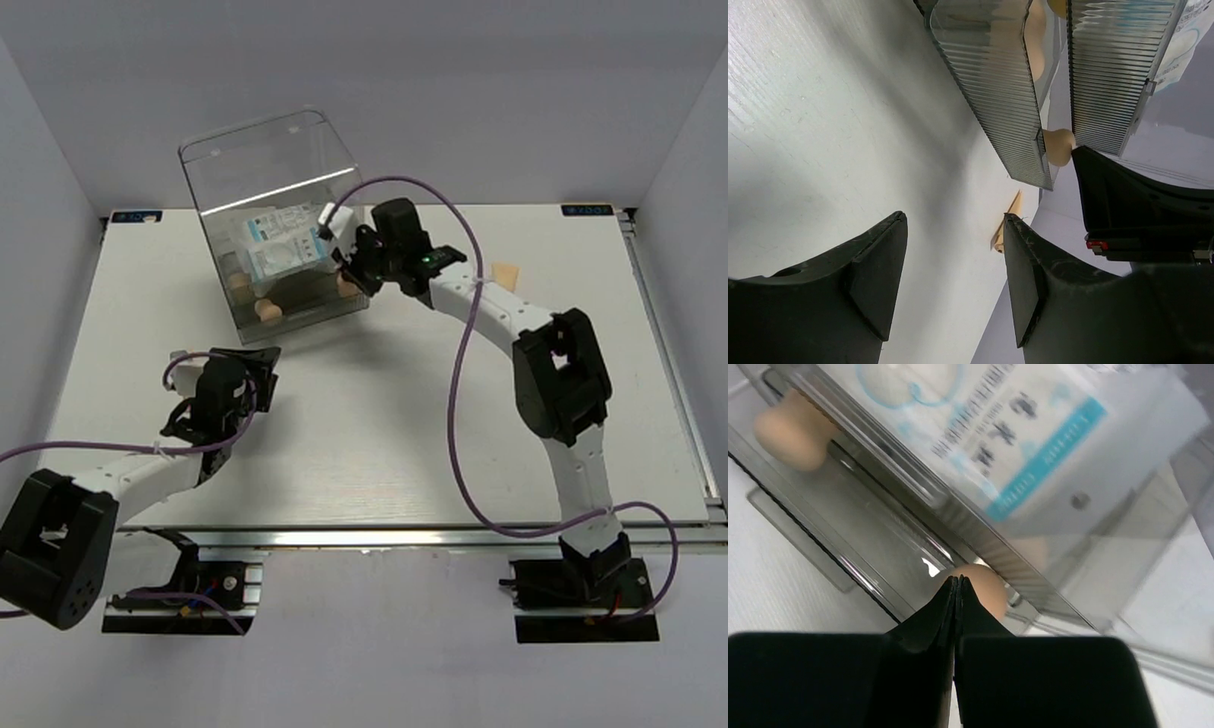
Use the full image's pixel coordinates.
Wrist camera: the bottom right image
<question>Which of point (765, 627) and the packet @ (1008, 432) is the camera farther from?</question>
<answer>Point (765, 627)</answer>
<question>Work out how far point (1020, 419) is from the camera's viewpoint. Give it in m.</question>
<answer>~0.110 m</answer>
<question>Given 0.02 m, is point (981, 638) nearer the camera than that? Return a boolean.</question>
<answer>False</answer>
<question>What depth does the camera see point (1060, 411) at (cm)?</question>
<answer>~10.8 cm</answer>
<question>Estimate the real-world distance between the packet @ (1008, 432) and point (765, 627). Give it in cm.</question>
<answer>~23.9 cm</answer>
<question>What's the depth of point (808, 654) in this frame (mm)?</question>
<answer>~32 mm</answer>
